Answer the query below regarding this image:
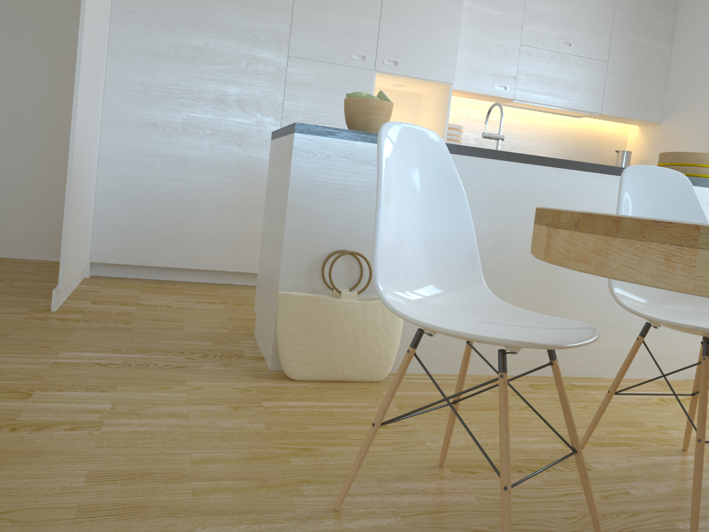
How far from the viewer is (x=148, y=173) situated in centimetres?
387

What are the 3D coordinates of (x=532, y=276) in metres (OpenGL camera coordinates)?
(0.77, -0.05, -2.67)

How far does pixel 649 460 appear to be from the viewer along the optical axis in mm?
1933

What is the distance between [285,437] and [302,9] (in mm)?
3075

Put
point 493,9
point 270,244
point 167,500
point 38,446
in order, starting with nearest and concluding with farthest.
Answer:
point 167,500
point 38,446
point 270,244
point 493,9

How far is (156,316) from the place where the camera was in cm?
308

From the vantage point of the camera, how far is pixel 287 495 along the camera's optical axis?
1476 mm

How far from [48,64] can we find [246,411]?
334cm

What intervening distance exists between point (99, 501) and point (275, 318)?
3.57 ft

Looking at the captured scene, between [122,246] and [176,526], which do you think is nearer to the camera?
[176,526]

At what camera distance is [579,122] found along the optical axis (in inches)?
210

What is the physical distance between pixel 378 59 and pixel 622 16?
2.19 m

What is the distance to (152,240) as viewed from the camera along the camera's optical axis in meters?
3.94

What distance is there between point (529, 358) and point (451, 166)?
1391 millimetres

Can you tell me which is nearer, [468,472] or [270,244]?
[468,472]

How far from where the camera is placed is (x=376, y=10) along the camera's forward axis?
4.11 m

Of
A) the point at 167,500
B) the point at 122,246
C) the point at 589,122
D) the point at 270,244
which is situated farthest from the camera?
the point at 589,122

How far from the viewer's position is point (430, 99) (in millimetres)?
4681

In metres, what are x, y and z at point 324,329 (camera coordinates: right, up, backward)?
(-0.11, -0.23, -2.29)

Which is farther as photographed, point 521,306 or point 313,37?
point 313,37

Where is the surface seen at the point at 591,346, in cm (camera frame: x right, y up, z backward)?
(106, -36, -280)

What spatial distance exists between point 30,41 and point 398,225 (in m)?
3.79

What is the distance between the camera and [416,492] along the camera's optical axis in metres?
1.56
